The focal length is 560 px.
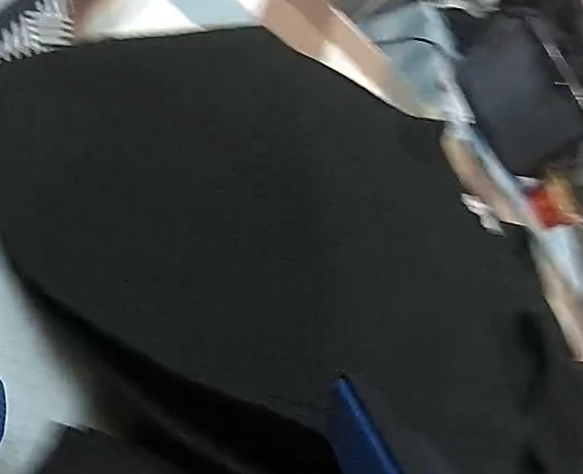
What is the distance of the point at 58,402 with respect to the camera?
0.544 feet

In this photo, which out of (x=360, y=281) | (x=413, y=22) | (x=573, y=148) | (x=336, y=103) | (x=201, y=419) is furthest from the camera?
(x=413, y=22)

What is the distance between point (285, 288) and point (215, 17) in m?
0.20

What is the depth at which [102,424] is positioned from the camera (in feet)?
0.56

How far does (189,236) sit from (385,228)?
0.15m

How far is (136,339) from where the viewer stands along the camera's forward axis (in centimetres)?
17.8

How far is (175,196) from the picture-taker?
0.23 m

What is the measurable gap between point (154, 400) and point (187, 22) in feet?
0.79

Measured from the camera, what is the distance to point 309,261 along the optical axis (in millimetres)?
265

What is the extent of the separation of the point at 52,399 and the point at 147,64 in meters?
0.17

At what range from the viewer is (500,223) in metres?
0.53

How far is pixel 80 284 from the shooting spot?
0.18 meters

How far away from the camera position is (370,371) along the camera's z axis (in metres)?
0.26

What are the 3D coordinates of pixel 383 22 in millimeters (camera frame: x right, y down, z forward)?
(271, -570, 1433)

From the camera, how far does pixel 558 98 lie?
97.1 cm

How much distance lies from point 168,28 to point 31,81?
0.12 m

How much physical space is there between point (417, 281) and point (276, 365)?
0.14 meters

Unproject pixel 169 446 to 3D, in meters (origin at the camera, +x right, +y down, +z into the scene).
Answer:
(-0.037, 0.068, 0.170)

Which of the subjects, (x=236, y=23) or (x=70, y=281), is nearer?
(x=70, y=281)

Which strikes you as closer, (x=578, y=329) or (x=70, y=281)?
(x=70, y=281)

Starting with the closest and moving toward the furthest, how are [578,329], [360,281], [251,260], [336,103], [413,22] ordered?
1. [251,260]
2. [360,281]
3. [336,103]
4. [578,329]
5. [413,22]

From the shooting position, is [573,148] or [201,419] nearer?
[201,419]

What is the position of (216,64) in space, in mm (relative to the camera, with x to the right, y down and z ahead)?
(-38, -94, 293)
